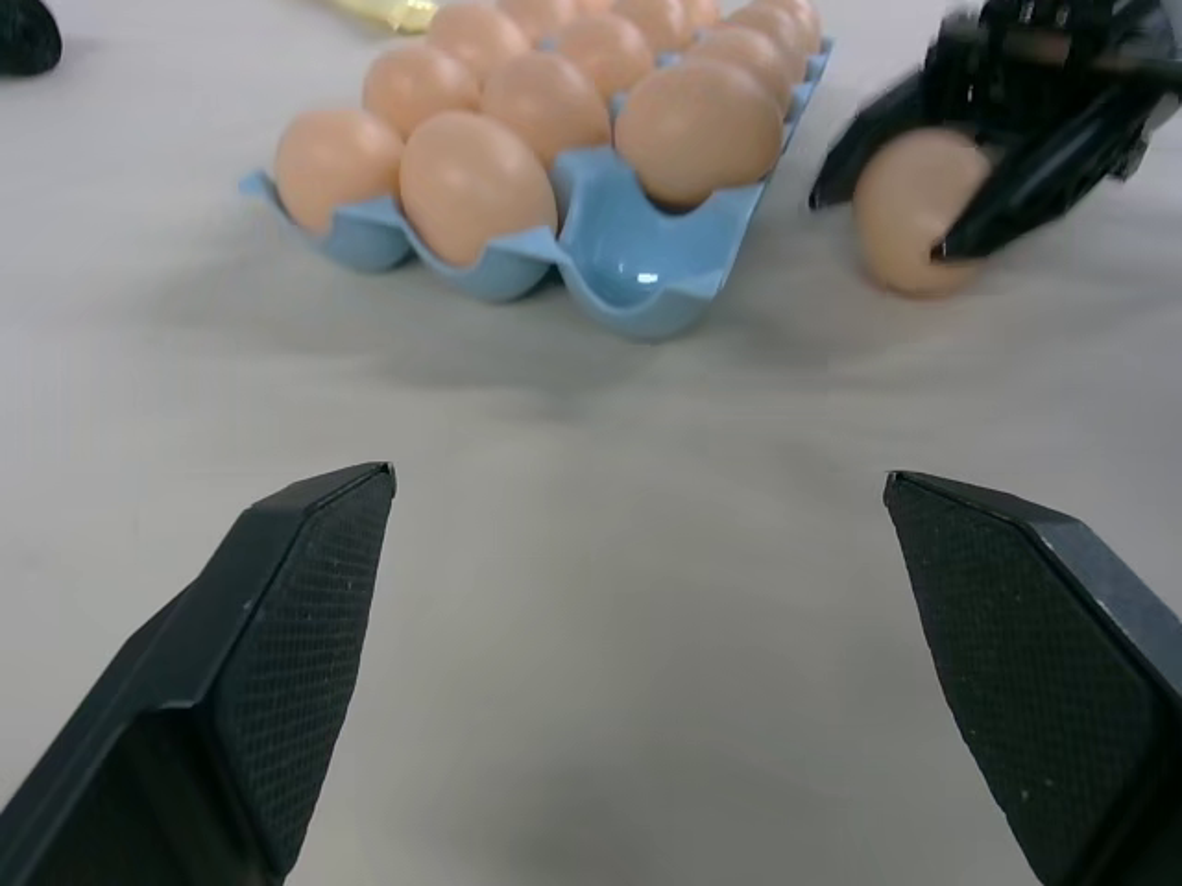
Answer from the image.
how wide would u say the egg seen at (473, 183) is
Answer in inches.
I'd put it at 1.6 inches.
